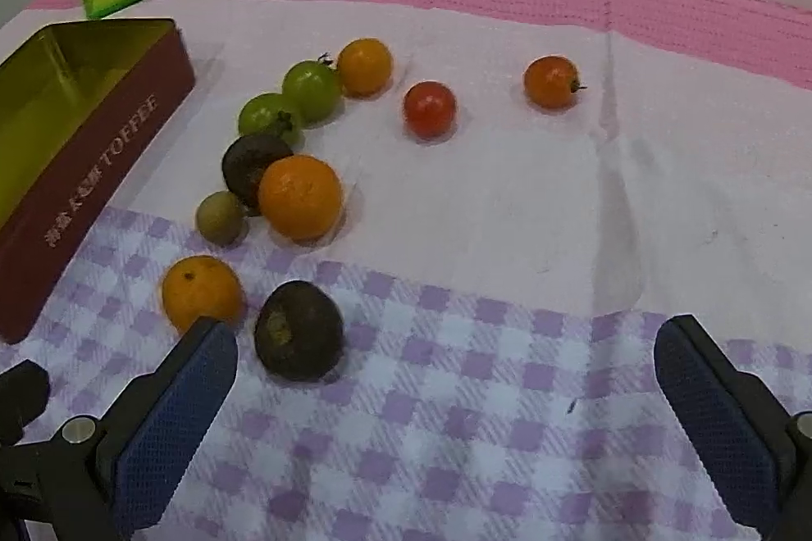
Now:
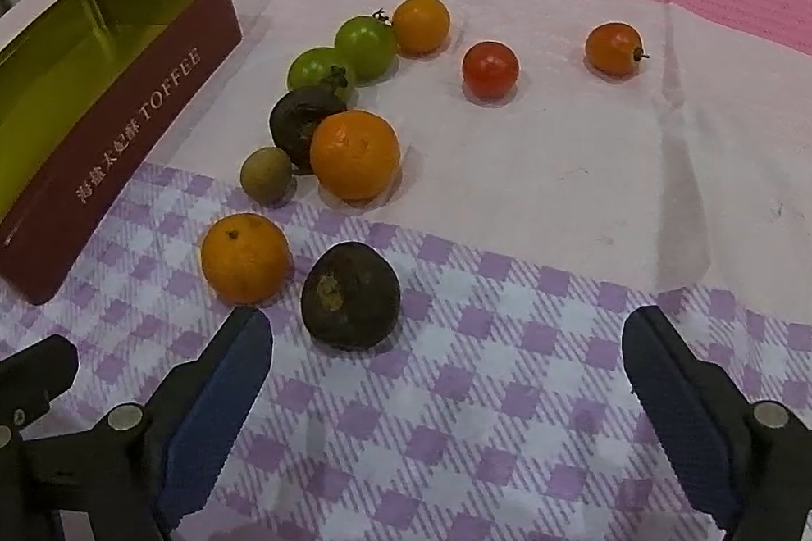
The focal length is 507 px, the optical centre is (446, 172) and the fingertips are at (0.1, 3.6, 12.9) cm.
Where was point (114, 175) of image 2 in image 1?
[80, 219]
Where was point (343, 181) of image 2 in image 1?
[291, 222]
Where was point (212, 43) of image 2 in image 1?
[168, 90]
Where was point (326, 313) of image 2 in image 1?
[277, 347]
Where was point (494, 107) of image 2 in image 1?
[434, 145]
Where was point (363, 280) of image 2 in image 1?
[308, 315]
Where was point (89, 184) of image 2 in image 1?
[57, 228]
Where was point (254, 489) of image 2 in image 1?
[220, 512]
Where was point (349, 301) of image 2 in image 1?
[297, 335]
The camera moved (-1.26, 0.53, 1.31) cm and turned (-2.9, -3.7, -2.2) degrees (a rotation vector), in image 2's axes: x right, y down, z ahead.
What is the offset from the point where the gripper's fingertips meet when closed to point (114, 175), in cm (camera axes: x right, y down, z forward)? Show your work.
In image 1: (80, 219)
Lens distortion: too large to triangulate
Estimated depth ≈ 22.9 cm
Right of the camera ≈ -17.8 cm
Down from the camera ≈ 0.2 cm
From the fingertips = (right, down, depth) - fingertips = (-17.8, 0.2, 22.9) - (0.1, 3.6, 12.9) = (-17.9, -3.4, 10.0) cm
Between the fingers? no
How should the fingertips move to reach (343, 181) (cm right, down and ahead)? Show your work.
In image 1: (291, 222)
Lens distortion: too large to triangulate
Estimated depth ≈ 21.1 cm
Right of the camera = (x - centre x) × depth / focal length = (343 - 446) × 21.1 / 507 = -4.3 cm
Down from the camera = (y - centre y) × depth / focal length = (181 - 172) × 21.1 / 507 = 0.4 cm
From the fingertips = (right, down, depth) - fingertips = (-4.3, 0.4, 21.1) - (0.1, 3.6, 12.9) = (-4.4, -3.2, 8.2) cm
Between the fingers? no
